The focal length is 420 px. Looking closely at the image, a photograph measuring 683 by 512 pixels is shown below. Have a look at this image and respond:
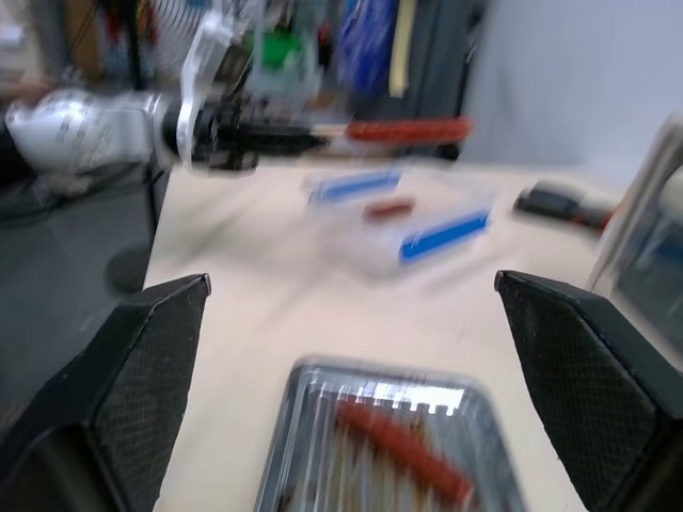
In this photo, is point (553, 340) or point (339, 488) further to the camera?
point (339, 488)

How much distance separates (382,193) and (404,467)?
0.330m

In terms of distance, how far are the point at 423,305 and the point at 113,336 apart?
329 millimetres

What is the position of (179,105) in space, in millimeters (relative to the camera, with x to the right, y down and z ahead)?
(-131, -127, 355)

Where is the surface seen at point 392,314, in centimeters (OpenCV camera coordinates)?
(4.8, 4.9, 35.6)

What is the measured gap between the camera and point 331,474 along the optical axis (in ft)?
0.713

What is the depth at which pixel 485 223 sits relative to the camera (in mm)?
420

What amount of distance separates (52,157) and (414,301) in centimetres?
32.6

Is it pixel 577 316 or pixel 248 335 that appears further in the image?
pixel 248 335

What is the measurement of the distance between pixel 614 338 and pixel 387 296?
1.039 feet

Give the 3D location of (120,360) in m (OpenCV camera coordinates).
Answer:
(-0.031, 0.015, 0.061)

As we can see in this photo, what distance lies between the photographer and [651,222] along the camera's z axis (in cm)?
32.6

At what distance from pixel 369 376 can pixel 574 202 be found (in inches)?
18.74

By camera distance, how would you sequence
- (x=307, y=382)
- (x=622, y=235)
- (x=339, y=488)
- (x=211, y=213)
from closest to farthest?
(x=339, y=488) → (x=307, y=382) → (x=622, y=235) → (x=211, y=213)

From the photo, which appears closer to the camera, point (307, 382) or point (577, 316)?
point (577, 316)

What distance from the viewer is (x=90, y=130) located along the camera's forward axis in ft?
1.112

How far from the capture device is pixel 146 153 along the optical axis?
364 mm

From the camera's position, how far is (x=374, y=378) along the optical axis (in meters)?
0.269

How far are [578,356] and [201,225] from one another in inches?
17.94

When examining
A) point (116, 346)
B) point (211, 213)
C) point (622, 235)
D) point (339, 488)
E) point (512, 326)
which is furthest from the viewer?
point (211, 213)

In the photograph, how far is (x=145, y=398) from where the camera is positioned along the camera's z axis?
0.218ft

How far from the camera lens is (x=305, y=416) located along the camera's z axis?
0.796 ft

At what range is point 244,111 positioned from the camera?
14.31 inches
